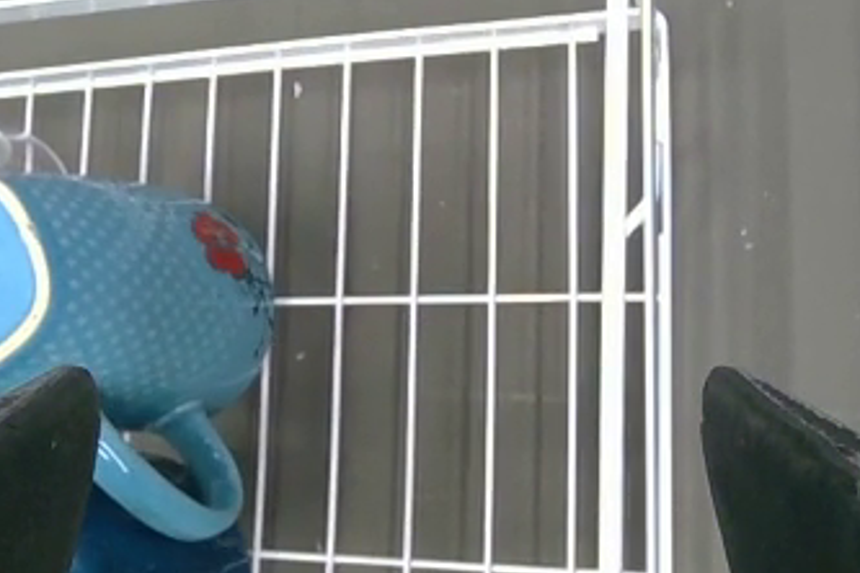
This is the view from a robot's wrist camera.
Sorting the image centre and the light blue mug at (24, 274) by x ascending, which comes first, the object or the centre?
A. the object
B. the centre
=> A
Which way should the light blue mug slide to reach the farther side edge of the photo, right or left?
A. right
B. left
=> A
